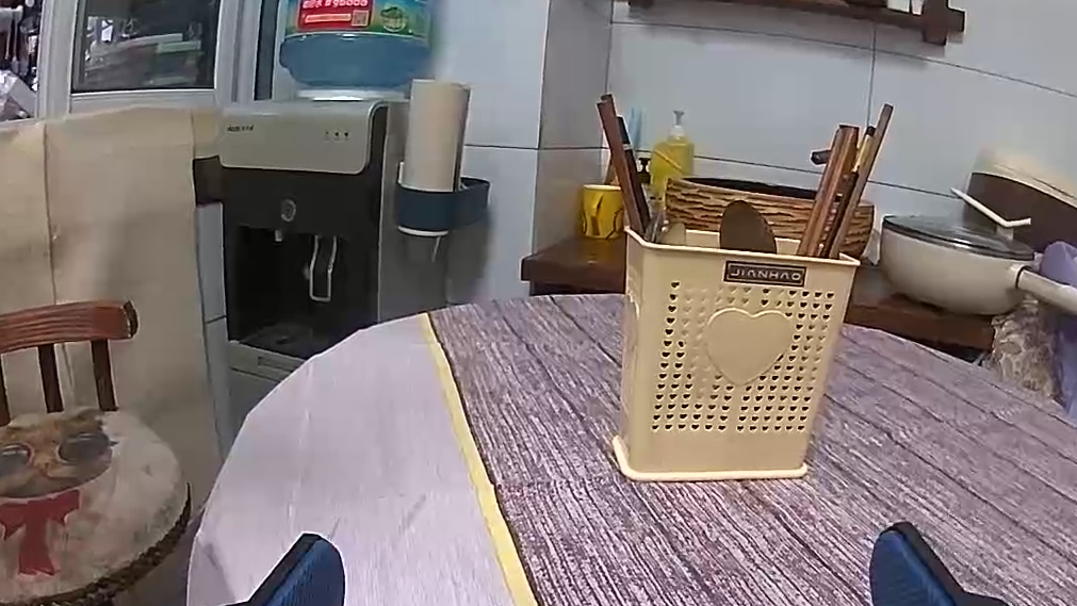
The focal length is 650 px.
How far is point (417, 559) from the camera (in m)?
0.316
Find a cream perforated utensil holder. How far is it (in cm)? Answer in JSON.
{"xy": [730, 340], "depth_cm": 39.1}
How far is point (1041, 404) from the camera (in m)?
0.600
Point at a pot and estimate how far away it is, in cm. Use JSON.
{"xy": [943, 263], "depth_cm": 91.6}
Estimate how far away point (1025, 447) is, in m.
0.499
